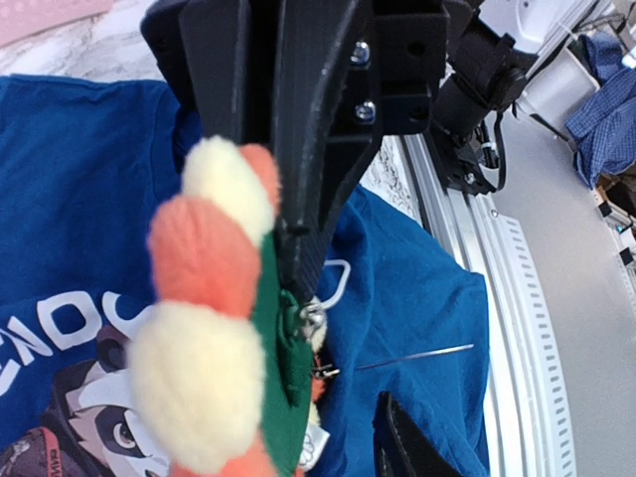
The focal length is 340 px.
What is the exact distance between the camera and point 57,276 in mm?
139

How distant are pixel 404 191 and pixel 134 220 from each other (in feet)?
0.668

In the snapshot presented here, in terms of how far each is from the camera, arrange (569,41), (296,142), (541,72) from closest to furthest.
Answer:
(296,142)
(569,41)
(541,72)

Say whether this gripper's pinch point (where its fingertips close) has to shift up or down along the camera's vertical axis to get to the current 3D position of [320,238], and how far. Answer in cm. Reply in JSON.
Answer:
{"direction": "up", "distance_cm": 5.2}

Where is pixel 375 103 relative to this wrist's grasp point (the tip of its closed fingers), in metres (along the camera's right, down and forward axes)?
(0.018, -0.092, 0.004)

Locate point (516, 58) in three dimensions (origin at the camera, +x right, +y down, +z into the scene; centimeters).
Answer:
(18.4, -16.0, 24.5)

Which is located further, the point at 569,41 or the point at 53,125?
the point at 569,41

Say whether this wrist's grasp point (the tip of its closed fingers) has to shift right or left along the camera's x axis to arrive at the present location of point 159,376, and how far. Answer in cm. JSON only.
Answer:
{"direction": "left", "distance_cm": 1.8}

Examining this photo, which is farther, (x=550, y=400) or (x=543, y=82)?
(x=543, y=82)

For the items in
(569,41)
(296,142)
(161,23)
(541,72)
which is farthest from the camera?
(541,72)

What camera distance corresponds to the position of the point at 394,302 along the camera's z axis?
0.683 ft

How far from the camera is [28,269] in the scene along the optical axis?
0.133 meters

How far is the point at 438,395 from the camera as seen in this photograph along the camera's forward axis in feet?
0.622

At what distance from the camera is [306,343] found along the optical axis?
6.6 centimetres

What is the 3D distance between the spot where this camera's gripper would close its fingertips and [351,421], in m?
0.074

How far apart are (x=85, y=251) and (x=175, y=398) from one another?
0.160 m

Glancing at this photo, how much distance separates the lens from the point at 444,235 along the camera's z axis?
0.286 m

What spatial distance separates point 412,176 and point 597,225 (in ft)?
1.526

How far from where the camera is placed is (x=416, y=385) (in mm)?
177

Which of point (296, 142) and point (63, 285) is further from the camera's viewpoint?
point (63, 285)

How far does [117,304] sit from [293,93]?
13.0 cm

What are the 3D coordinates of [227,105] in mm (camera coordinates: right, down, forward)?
(-18, -27, 66)

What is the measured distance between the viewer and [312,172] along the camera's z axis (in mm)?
63

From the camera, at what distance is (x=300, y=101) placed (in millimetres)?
62

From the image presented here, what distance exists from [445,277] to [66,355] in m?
0.244

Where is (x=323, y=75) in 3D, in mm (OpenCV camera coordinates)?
(2, -31, 63)
